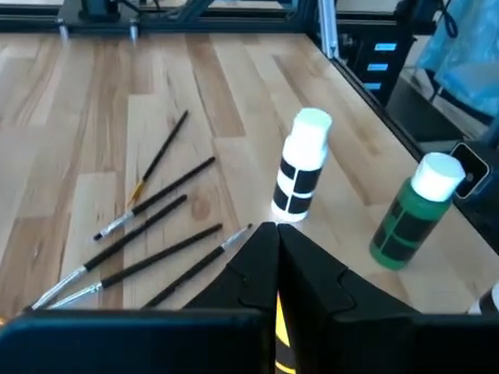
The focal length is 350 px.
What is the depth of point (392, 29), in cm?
67.1
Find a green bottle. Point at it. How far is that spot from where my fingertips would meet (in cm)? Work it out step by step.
Where the fingertips would meet: at (276, 245), depth: about 11.0 cm
Green bottle: at (421, 203), depth: about 23.3 cm
Forward = object depth - fingertip depth = 23.3 - 11.0 = 12.3 cm
Right of the fingertips: about 10.9 cm
Down from the fingertips: about -0.6 cm
Straight-line distance = sqrt(forward^2 + right^2 + down^2) = sqrt(12.3^2 + 10.9^2 + (-0.6)^2) = 16.4 cm
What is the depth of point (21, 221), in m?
0.28
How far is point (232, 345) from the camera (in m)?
0.04
